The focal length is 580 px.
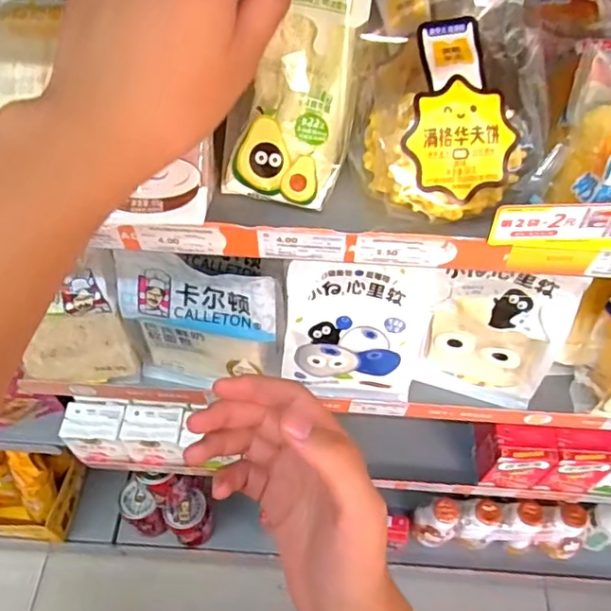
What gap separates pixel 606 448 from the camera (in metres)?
0.628

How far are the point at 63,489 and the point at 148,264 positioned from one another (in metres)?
0.521

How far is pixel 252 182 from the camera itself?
14.23 inches

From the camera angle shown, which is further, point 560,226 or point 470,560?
point 470,560

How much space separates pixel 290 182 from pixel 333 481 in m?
0.182

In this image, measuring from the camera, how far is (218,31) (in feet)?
0.785

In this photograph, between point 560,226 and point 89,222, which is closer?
point 89,222

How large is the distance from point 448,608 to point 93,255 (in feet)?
2.894

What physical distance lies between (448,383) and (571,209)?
28.7 centimetres

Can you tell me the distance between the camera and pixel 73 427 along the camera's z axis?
64.7 cm

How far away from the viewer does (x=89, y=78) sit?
0.230 metres

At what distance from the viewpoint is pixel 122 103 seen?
0.228m

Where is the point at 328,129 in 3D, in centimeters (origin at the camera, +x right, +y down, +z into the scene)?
(1.4, -10.5, 34.3)

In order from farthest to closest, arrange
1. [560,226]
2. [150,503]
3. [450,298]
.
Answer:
1. [150,503]
2. [450,298]
3. [560,226]

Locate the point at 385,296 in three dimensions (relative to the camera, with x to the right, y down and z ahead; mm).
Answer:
(62, -7, 451)

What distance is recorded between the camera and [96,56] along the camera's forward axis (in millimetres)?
231

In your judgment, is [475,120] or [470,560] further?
[470,560]

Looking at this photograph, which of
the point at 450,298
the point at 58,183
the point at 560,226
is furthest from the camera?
the point at 450,298

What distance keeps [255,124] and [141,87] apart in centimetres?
12.9

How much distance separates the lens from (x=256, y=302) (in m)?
0.461

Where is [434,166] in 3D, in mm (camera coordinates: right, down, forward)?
(75, -81, 337)

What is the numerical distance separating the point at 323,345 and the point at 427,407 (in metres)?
0.129

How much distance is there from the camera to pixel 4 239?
0.212 meters
